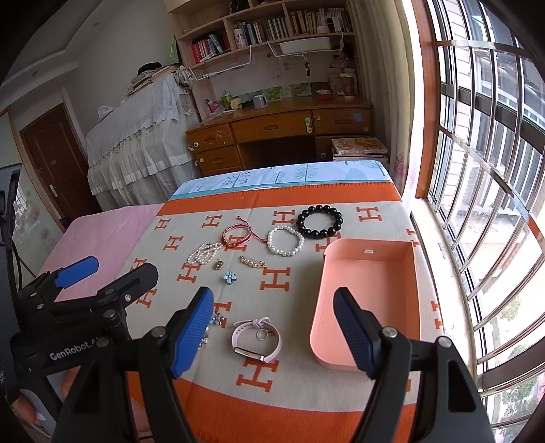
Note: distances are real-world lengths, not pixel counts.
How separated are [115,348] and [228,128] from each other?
4.306 feet

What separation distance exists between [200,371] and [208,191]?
497 mm

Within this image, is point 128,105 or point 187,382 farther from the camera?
point 128,105

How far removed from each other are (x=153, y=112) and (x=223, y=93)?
606mm

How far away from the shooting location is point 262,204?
0.48m

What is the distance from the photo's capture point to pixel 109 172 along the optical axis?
1.45 metres

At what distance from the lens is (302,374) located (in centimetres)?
21.1

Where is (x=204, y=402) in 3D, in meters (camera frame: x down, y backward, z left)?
(0.221, -0.197, 0.091)

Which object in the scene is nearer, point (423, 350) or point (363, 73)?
point (423, 350)

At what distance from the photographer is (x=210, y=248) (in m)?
0.41

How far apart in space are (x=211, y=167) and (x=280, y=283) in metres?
1.27

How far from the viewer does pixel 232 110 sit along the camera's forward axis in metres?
1.37

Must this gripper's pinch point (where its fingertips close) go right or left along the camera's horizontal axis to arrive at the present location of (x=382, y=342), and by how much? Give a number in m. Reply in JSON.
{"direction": "right", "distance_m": 0.043}

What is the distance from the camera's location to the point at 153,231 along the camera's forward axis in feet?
1.68

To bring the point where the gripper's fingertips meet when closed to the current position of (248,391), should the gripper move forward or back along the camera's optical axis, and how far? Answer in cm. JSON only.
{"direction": "forward", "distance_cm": 7.6}

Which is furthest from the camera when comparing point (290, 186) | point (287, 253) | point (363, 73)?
point (363, 73)

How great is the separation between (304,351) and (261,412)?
0.321ft

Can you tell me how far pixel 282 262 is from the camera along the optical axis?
346mm

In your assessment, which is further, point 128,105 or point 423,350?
point 128,105

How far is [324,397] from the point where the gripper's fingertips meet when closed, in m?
0.17

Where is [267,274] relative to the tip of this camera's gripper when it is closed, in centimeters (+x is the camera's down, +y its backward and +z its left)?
(2.8, -20.6, 1.1)

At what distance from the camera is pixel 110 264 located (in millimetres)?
666

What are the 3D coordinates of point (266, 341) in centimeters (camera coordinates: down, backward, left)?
(14.2, -25.3, 0.9)

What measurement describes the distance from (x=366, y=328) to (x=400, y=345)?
1.7cm

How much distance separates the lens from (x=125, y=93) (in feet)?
3.92

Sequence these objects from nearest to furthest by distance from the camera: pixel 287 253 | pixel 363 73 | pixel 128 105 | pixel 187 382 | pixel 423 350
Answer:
pixel 423 350 < pixel 187 382 < pixel 287 253 < pixel 363 73 < pixel 128 105

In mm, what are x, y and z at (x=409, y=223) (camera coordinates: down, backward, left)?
(-22, -338, -262)
